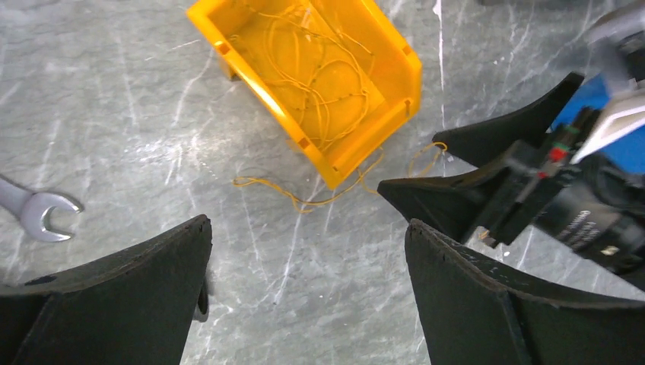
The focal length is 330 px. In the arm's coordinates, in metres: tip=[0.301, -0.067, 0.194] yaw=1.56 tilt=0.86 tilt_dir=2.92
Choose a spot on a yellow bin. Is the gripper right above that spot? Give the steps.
Yellow bin: pixel (319, 53)
Spot straight below the gripper: (271, 192)
Offset right in the image ≈ 0.045 m
Offset up in the image ≈ 0.137 m
Image right, in the arm's axes = (cos(yaw), sin(yaw)) = (cos(1.56), sin(1.56)) = (0.011, 1.000)
Image up, in the arm's axes = (-sin(yaw), cos(yaw)) = (-1.000, 0.011)
Move = offset right · image right + offset up · image up = 0.045 · (0.011, 1.000) + 0.137 · (-1.000, 0.011) = (-0.137, 0.047) m
New position = tip + move = (0.301, -0.067) + (-0.137, 0.047) = (0.164, -0.020) m
Distance to move = √((-0.137)² + 0.047²) = 0.145 m
Lined up (within 0.02 m)? 0.145 ≥ 0.02, so no
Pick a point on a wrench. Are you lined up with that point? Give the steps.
Wrench: pixel (30, 205)
Spot straight below the gripper: (271, 192)
Offset right in the image ≈ -0.206 m
Offset up in the image ≈ -0.009 m
Image right, in the arm's axes = (cos(yaw), sin(yaw)) = (cos(1.56), sin(1.56)) = (0.011, 1.000)
Image up, in the arm's axes = (-sin(yaw), cos(yaw)) = (-1.000, 0.011)
Move = offset right · image right + offset up · image up = -0.206 · (0.011, 1.000) + (-0.009) · (-1.000, 0.011) = (0.007, -0.206) m
New position = tip + move = (0.301, -0.067) + (0.007, -0.206) = (0.308, -0.273) m
Distance to move = √(0.007² + (-0.206)²) = 0.206 m
Lined up (within 0.02 m)? 0.206 ≥ 0.02, so no
